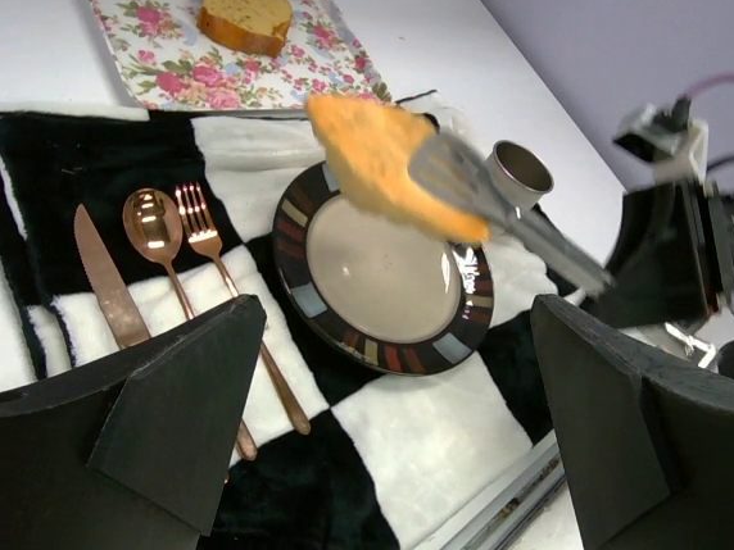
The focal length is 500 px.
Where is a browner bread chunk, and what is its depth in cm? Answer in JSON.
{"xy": [244, 12], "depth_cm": 53.5}
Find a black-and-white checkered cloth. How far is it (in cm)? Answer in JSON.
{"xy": [422, 436], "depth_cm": 39.6}
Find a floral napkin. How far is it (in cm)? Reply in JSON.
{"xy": [154, 64], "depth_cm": 46.5}
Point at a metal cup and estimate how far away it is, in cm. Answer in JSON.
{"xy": [521, 171], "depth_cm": 55.6}
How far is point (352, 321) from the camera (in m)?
0.413
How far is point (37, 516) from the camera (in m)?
0.065
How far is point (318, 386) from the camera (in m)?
0.377
